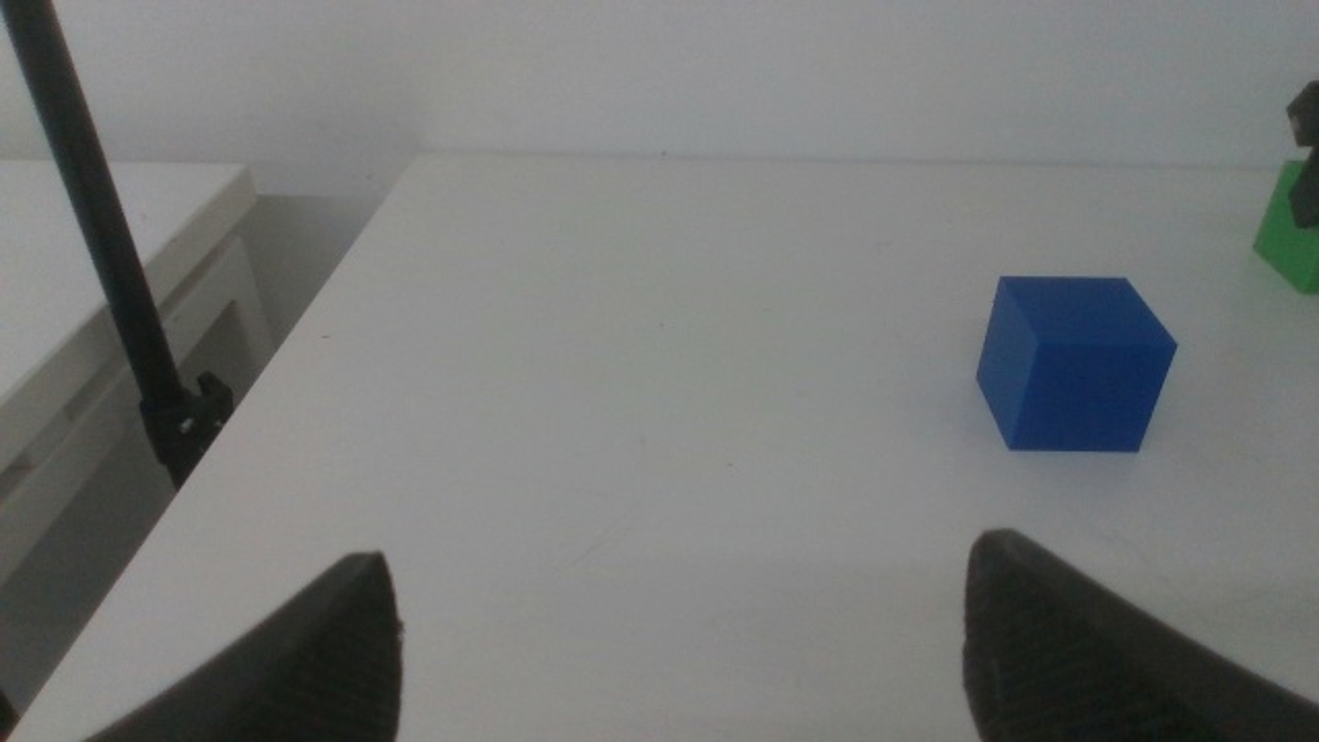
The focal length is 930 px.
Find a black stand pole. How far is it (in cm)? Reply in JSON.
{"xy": [186, 415], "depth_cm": 46.2}
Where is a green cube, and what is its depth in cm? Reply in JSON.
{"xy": [1284, 244], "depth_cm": 47.5}
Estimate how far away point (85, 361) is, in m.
0.443
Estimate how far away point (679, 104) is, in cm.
60.3
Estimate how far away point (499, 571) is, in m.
0.311
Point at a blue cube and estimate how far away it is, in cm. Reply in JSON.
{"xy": [1078, 351], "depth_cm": 33.3}
